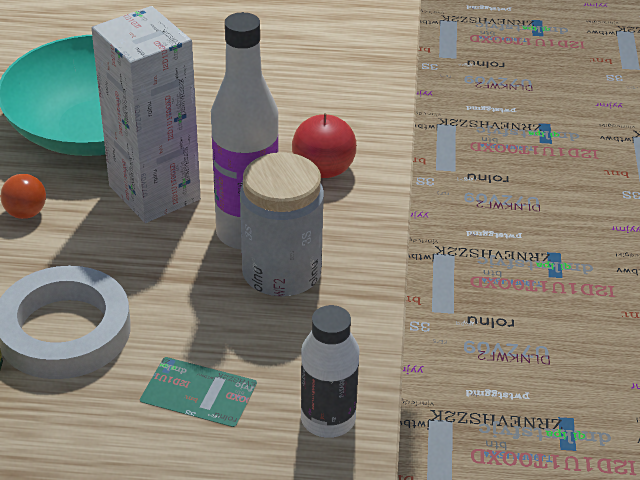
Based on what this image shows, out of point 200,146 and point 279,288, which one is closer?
point 279,288

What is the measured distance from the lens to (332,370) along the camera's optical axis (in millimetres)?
1020

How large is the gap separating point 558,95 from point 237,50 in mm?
1705

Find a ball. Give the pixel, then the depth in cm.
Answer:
[23, 196], 124.0 cm

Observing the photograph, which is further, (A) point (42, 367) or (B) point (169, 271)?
(B) point (169, 271)

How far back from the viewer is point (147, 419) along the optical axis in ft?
3.56

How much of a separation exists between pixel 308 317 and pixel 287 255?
62 millimetres

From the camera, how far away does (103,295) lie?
1.16 meters

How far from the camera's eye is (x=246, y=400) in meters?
1.10

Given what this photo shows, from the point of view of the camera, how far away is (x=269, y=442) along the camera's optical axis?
1068 mm

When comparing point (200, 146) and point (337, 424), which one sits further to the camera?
point (200, 146)

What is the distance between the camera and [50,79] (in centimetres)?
140.9

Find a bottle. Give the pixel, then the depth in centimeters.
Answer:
(240, 122), 114.7 centimeters

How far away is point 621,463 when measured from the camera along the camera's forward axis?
6.561ft

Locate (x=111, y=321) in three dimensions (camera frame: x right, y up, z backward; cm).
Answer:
(-17.9, -7.0, -113.4)

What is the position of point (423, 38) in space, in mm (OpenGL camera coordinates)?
(225, 438, -2869)

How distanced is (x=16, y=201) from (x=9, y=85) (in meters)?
0.18

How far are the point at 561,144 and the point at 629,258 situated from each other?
33.9 centimetres

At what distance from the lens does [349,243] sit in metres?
1.25
